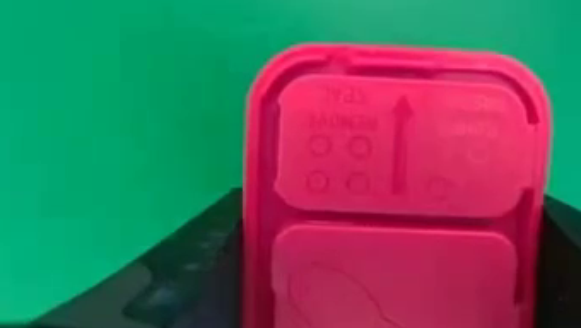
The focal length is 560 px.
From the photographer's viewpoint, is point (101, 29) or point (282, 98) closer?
point (282, 98)

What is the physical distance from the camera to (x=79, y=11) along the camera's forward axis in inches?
6.23

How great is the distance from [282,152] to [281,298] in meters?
0.022

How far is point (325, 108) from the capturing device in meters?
0.083

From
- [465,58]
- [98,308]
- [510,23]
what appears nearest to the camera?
[98,308]

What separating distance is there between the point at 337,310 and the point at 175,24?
10.4 cm

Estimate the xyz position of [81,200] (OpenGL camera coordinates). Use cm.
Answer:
(-6.0, -1.0, -16.6)

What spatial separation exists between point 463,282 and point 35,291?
0.134m

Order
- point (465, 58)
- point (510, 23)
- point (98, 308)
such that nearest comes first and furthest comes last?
1. point (98, 308)
2. point (465, 58)
3. point (510, 23)

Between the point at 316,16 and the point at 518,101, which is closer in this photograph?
the point at 518,101

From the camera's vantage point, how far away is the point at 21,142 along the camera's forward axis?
0.164 metres

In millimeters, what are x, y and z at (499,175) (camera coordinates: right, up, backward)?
(32, -2, -82)

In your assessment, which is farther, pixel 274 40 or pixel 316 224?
pixel 274 40

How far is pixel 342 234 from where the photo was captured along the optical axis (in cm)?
8.4

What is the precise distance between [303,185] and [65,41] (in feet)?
0.350

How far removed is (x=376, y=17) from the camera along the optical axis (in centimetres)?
15.8

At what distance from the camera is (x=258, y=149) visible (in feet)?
0.282

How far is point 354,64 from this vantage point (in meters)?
0.085

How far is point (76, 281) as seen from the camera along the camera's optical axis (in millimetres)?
170

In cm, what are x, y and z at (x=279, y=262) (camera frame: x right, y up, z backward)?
(-0.1, -1.4, -8.5)

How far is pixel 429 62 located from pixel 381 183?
2.0cm

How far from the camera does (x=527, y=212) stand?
3.37 inches
